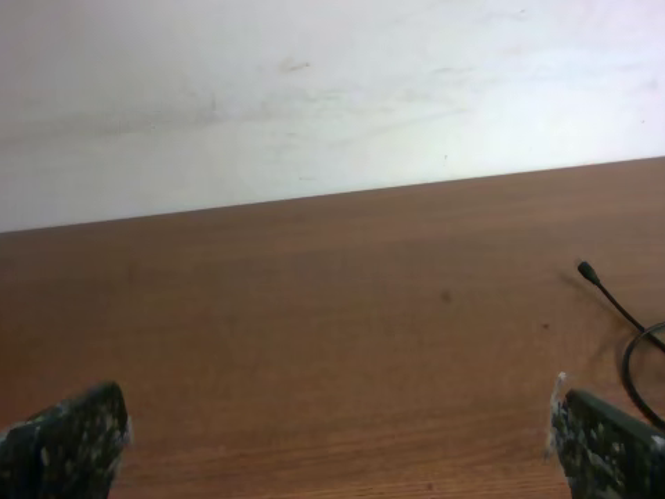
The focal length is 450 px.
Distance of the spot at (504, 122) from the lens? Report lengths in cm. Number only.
58.0
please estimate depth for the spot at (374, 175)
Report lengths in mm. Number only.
619
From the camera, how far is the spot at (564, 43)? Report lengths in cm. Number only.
53.2
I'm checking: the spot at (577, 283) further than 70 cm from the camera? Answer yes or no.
no
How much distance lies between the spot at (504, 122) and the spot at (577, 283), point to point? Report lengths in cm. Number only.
27.8
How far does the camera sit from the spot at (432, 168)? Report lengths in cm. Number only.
61.2
